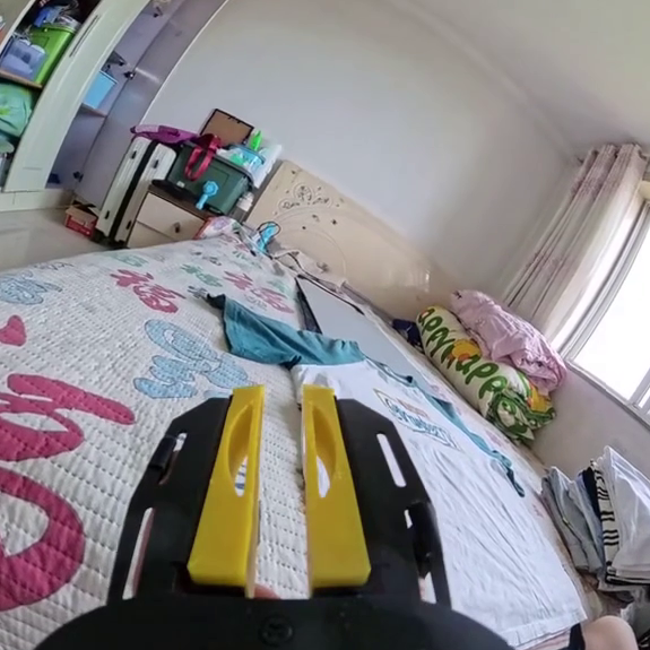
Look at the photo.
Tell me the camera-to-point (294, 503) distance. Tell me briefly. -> Maybe 0.33 meters.
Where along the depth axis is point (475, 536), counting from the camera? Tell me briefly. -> Depth: 0.47 meters.
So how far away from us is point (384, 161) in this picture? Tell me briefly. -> Estimated at 3.28 meters.
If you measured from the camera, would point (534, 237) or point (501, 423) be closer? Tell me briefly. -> Point (501, 423) is nearer.
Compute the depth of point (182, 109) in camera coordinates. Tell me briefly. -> Its depth is about 2.84 meters.
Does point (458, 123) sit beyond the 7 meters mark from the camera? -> No.
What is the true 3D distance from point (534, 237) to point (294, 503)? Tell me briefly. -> Around 4.34 meters.
